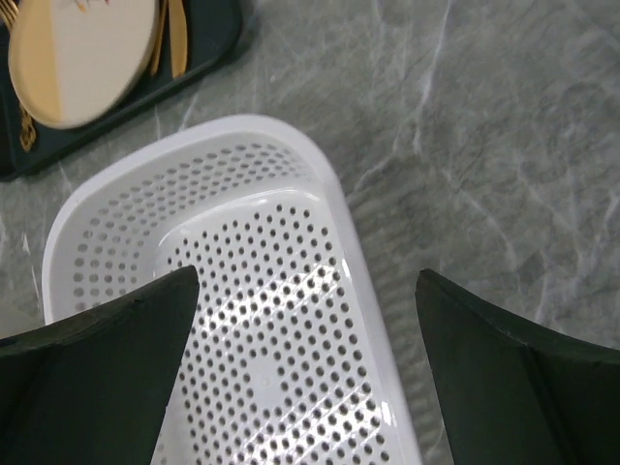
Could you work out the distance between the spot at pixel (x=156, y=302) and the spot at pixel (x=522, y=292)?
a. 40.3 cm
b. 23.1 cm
b
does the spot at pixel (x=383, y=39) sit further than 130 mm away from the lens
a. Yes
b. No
a
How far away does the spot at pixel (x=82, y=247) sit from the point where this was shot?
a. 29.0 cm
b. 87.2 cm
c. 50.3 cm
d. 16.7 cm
a
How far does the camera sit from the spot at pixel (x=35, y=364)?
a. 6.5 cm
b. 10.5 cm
a
